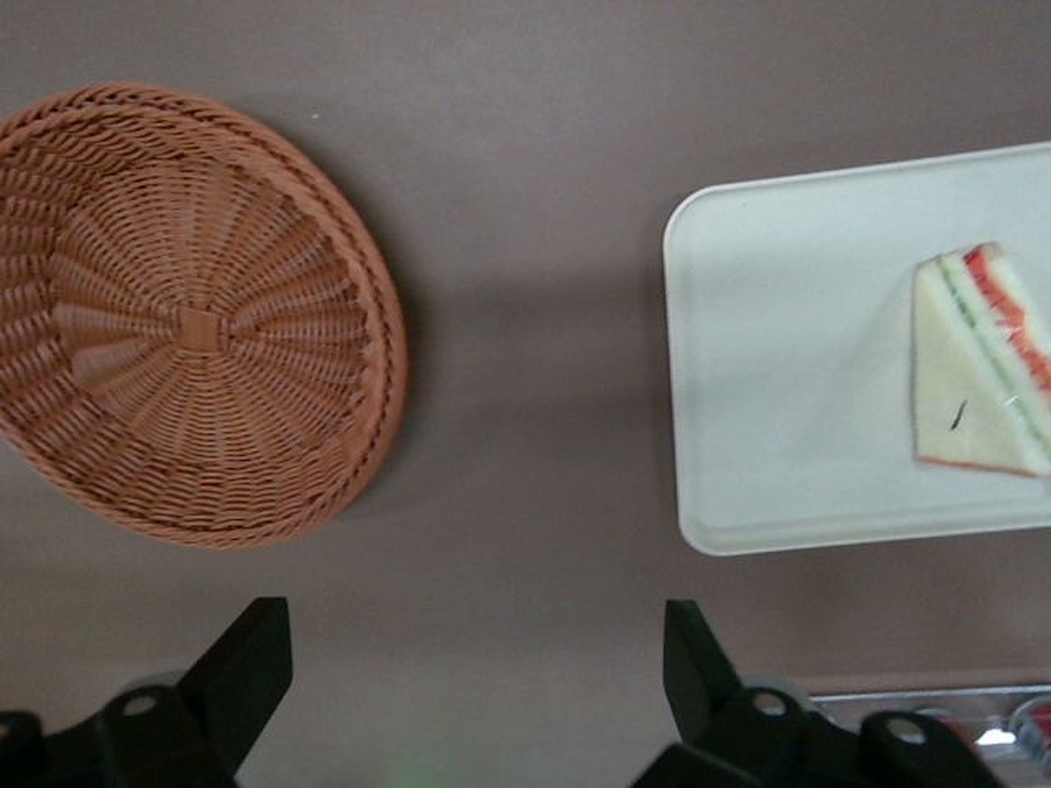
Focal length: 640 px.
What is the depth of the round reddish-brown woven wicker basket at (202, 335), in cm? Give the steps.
True size ≈ 28.7 cm
Edges: (203, 99), (203, 544)
Size in the image = 544 − 99 = 445 px
Distance = focal length × true size / size in the image = 640 × 28.7 / 445 = 41.3 cm
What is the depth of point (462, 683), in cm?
54.9
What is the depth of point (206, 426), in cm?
46.0
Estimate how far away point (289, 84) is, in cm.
39.0
